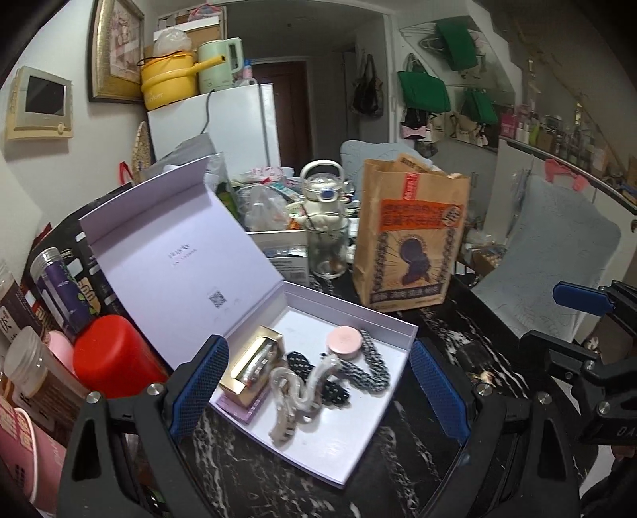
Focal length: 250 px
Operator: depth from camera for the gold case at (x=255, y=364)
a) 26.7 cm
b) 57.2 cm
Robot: a
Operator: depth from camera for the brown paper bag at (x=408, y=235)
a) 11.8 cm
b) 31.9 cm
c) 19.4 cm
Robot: b
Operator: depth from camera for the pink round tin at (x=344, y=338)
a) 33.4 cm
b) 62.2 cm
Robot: a
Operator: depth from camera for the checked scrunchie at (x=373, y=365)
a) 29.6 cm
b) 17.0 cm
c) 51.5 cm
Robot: a
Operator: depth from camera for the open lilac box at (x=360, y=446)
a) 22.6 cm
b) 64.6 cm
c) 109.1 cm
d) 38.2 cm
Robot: a
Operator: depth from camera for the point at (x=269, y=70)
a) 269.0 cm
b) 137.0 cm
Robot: a
